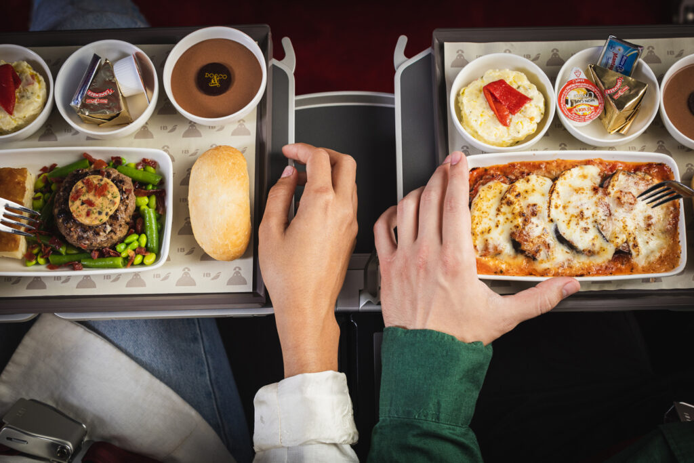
3D dist the bread roll at (220, 203) to the white shirt cuff at (305, 412): 19.8 centimetres
range to the white shirt cuff at (305, 412): 45.6 centimetres
depth at the bread roll at (220, 203): 51.2 centimetres
camera-to-white plastic tray at (592, 154) distance: 52.4 centimetres
depth to the eggplant parmesan dish at (572, 219): 51.4 centimetres
depth at the white bowl at (512, 65): 55.3 centimetres
depth of the spot at pixel (421, 136): 56.3 centimetres
extra depth of the spot at pixel (160, 288) over the spot at pixel (417, 346): 8.1 centimetres
